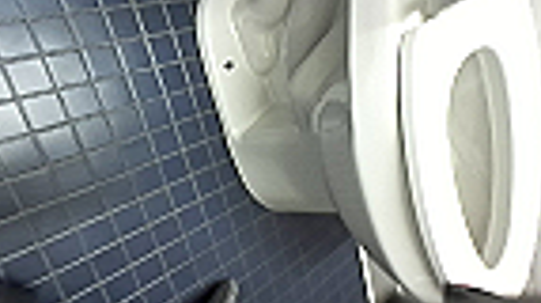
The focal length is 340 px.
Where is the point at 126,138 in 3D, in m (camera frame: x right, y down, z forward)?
(-0.241, -0.022, 0.576)

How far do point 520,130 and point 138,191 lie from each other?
591 millimetres

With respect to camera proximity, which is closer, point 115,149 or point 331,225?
point 115,149

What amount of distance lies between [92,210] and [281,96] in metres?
0.393

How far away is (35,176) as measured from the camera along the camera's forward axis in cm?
50.2

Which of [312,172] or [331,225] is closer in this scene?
[312,172]

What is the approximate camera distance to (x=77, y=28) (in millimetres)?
530

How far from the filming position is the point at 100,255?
1.809 feet

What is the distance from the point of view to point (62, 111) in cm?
52.0

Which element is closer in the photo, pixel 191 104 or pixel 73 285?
pixel 73 285

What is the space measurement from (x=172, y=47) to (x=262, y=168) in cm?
27.4

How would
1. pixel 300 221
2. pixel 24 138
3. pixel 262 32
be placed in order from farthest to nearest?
pixel 300 221, pixel 262 32, pixel 24 138

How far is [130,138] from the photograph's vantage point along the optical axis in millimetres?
580

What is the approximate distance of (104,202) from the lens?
1.823 feet

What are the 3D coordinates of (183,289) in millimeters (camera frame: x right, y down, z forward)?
(-166, 265, 645)

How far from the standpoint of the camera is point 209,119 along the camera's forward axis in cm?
66.4

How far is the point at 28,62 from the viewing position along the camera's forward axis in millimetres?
493

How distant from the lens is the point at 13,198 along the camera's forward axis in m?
0.485

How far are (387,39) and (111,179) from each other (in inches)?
18.50

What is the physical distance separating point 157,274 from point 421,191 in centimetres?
48.5

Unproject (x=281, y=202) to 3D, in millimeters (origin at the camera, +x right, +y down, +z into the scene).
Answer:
(23, 104, 689)

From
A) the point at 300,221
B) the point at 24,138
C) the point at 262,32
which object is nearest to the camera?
the point at 24,138

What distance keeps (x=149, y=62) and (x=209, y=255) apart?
38.0 centimetres
